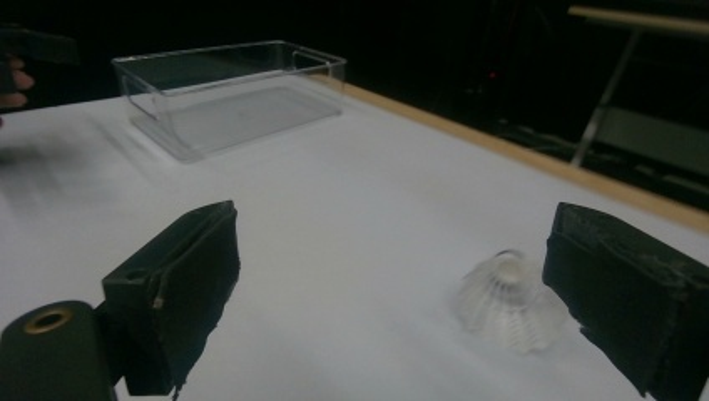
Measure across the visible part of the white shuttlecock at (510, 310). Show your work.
Real span ≈ 7.2 cm
Endpoints: (479, 264), (536, 348)
Span in pixels = sqrt((536 - 479)^2 + (348 - 264)^2) = 102 px
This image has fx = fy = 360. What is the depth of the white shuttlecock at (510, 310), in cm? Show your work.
Distance = focal length * real span / span in pixels = 360 * 7.2 / 102 = 25.4 cm
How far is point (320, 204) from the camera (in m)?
0.349
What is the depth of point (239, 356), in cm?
21.6
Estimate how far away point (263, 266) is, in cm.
27.7
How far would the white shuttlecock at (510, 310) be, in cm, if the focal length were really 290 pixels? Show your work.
Distance = focal length * real span / span in pixels = 290 * 7.2 / 102 = 20.5 cm
